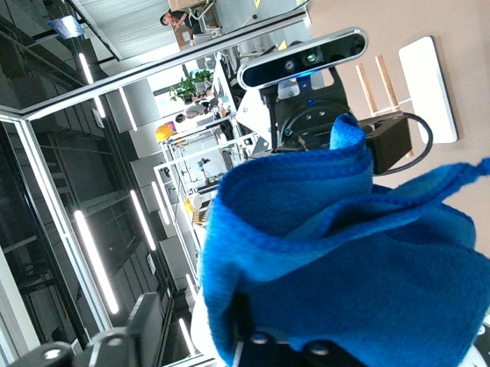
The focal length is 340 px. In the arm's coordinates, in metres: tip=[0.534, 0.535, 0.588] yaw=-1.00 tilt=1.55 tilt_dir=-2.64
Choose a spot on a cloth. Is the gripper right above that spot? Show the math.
Cloth: at (353, 262)
Going straight down, the gripper lands at: (456, 223)
Error right in the picture ≈ -0.004 m
Error up in the picture ≈ 0.014 m (as if seen from straight overhead; perspective puts the point's pixel below the landing spot)
Picture right, in the arm's axes = (cos(yaw), sin(yaw)) = (cos(-1.00), sin(-1.00)) = (0.540, -0.841)
Picture up, in the arm's axes = (-sin(yaw), cos(yaw)) = (0.841, 0.540)
Move = error right * picture right + error up * picture up = -0.004 * (0.540, -0.841) + 0.014 * (0.841, 0.540) = (0.010, 0.011) m
Goal = tip + move = (0.534, 0.535) + (0.010, 0.011) = (0.544, 0.546) m
Length of the move = sqrt(0.010^2 + 0.011^2) = 0.015 m
Lined up (within 0.02 m)? 0.015 < 0.02, so yes
